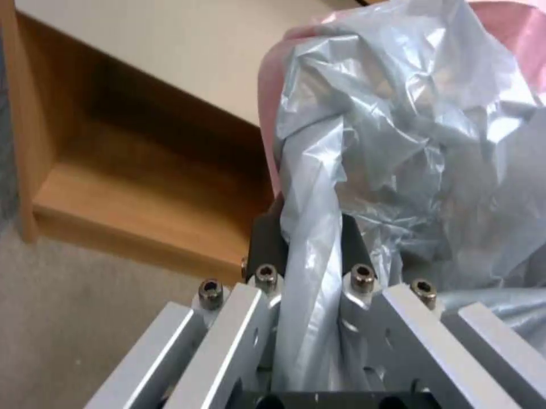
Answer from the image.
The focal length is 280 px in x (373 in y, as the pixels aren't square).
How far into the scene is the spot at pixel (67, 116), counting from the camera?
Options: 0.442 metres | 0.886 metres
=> 0.442 metres
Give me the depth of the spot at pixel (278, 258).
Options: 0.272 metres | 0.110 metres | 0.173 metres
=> 0.110 metres
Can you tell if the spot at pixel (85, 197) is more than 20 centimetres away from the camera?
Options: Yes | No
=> Yes
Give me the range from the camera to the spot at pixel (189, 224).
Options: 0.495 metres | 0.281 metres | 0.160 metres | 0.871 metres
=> 0.495 metres
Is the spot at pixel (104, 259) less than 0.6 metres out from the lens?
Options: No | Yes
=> Yes
